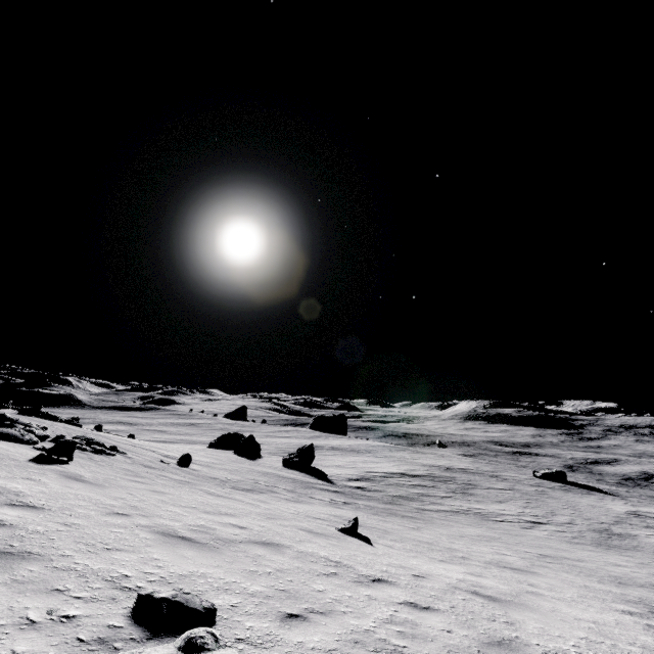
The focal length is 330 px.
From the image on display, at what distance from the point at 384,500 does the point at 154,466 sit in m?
12.5

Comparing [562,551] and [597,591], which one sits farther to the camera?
[562,551]

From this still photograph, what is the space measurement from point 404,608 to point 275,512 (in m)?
6.40

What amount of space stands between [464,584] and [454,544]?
5383 mm

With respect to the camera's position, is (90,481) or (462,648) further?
(90,481)

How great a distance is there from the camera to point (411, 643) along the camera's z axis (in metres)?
3.67

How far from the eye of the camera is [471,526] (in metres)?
15.2

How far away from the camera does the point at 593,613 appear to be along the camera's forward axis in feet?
21.9

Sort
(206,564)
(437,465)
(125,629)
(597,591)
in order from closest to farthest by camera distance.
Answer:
(125,629) → (206,564) → (597,591) → (437,465)

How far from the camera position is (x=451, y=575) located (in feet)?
24.2

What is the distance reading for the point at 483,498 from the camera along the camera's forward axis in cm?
2298

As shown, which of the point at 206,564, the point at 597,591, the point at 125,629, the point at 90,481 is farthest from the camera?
the point at 597,591

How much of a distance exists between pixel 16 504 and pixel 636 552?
21610mm

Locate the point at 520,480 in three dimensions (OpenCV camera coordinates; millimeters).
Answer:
(19635, 15594, 33156)

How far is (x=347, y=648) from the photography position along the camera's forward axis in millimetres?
3217

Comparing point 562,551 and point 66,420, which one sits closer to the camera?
point 562,551

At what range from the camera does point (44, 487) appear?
638 cm

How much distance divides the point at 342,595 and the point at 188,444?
50.9m

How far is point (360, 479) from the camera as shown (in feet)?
84.1

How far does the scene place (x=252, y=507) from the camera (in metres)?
10.2

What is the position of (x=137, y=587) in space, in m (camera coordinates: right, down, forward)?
(-2.01, 2.75, 3.46)

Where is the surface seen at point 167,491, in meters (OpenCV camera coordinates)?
(-4.54, 4.66, 9.29)

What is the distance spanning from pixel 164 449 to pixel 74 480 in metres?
15.4
